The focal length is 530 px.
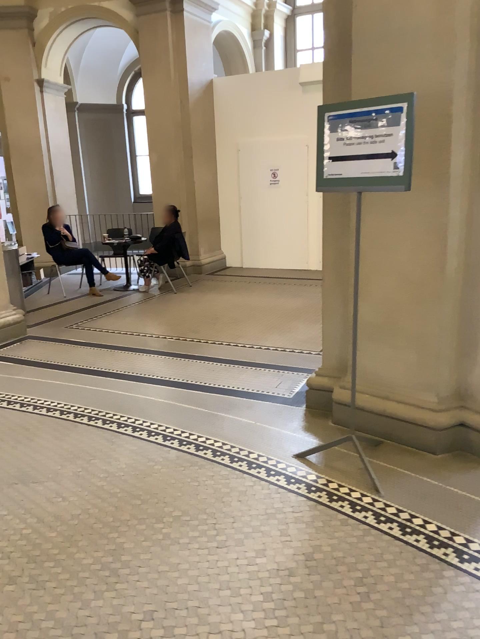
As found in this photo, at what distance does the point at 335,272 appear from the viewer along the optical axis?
324cm

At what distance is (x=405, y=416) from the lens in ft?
9.84

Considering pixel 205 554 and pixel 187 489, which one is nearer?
pixel 205 554

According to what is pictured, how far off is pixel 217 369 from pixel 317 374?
1.05 metres

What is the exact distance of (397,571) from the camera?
2.06m

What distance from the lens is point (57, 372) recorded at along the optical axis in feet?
14.7

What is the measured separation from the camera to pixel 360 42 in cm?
281

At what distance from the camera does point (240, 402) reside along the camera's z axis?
370 cm

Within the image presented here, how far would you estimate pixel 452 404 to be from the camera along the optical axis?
290 cm

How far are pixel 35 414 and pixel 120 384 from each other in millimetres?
694

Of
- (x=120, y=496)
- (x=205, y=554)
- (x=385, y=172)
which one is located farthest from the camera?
(x=120, y=496)

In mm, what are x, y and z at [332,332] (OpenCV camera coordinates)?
(584, 92, 3400)

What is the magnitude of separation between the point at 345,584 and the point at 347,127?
6.33ft

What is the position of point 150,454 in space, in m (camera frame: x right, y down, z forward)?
(-0.51, 0.77, 3.01)

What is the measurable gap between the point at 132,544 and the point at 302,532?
0.73m

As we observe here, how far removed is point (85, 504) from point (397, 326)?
74.1 inches

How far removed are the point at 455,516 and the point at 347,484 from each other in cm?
51

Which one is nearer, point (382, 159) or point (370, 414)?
point (382, 159)

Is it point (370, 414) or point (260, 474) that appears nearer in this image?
point (260, 474)

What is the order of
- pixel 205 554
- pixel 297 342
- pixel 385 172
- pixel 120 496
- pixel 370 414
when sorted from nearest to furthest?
pixel 205 554, pixel 385 172, pixel 120 496, pixel 370 414, pixel 297 342

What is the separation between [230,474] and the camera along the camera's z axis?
2775 mm

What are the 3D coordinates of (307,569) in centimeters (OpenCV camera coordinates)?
(26, 98, 208)

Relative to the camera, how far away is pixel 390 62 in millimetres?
2678
